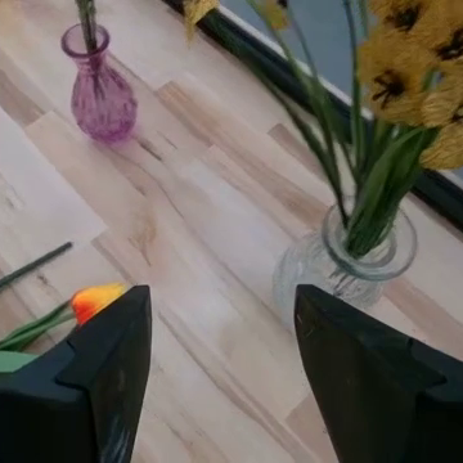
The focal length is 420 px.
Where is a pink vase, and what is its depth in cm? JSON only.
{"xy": [103, 100], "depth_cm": 36.5}
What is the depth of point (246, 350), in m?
0.33
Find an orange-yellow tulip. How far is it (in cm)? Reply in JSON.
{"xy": [94, 297], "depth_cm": 32.3}
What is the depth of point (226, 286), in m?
0.35
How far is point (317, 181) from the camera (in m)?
0.39
